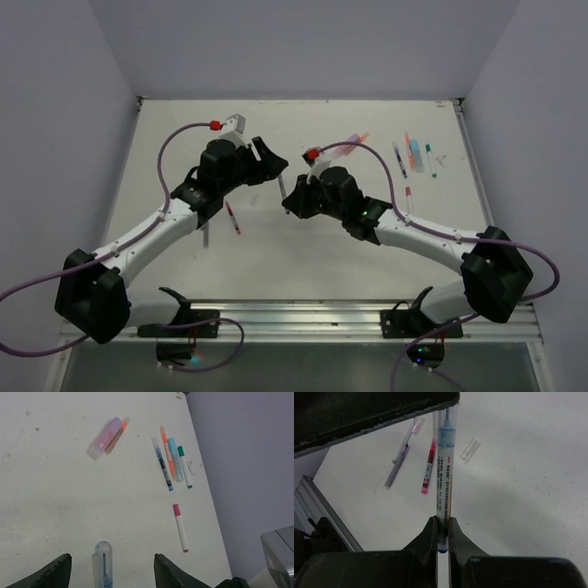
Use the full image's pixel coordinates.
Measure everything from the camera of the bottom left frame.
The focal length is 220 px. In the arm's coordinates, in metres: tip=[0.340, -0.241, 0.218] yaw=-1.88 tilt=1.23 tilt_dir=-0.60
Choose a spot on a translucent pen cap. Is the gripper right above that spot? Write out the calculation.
Translucent pen cap: at (102, 565)
Going straight down, the gripper lands at: (110, 559)
Offset right in the image ≈ -0.004 m
Offset up in the image ≈ -0.004 m
Image right, in the arm's axes = (cos(yaw), sin(yaw)) = (cos(-1.88), sin(-1.88)) = (-0.304, -0.953)
Image up, in the arm's axes = (-sin(yaw), cos(yaw)) = (0.953, -0.304)
Move = offset right × image right + offset up × image up = -0.004 × (-0.304, -0.953) + (-0.004) × (0.953, -0.304) = (-0.003, 0.005) m
Target = tip + move = (0.340, -0.241) + (-0.003, 0.005) = (0.337, -0.236) m
Distance to move = √((-0.003)² + 0.005²) = 0.006 m
Lined up (within 0.02 m)? 0.006 < 0.02, so yes
